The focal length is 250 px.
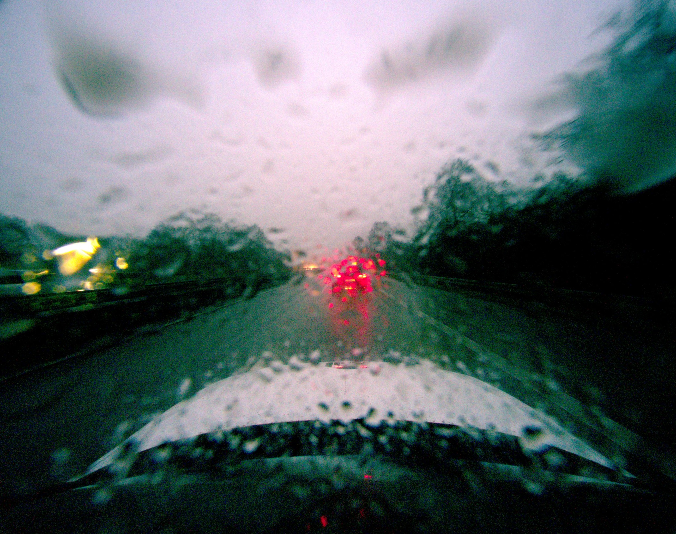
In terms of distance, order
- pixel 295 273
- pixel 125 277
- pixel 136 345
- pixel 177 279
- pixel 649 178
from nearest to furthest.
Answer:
pixel 136 345 → pixel 125 277 → pixel 177 279 → pixel 649 178 → pixel 295 273

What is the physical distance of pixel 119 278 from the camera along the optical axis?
7.84 meters

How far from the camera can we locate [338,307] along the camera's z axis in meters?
11.6

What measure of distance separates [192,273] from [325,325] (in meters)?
8.32

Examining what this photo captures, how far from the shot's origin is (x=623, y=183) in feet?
59.1

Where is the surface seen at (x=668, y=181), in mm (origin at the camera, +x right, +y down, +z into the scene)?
(22229, -5662, 17246)

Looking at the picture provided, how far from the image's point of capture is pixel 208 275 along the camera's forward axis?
42.9 ft

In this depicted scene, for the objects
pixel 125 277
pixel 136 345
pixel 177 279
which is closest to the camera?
pixel 136 345

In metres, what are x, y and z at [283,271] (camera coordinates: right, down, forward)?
(-11.07, 1.10, 47.15)

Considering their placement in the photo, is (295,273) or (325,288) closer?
(325,288)

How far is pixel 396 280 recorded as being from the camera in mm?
47254

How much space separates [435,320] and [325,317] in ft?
10.3

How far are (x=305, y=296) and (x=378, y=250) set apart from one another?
1628cm

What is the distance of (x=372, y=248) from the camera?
48.1m

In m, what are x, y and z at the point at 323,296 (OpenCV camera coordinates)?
(-0.90, 1.42, 11.73)

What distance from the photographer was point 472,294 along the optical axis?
1300 centimetres

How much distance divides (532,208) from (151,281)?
1926 centimetres

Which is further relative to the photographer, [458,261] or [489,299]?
[458,261]

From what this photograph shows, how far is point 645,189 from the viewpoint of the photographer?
17596mm

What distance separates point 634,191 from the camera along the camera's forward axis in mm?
17964

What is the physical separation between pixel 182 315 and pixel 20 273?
402 centimetres

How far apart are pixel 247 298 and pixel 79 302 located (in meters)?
6.50

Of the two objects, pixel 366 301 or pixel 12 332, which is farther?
pixel 366 301
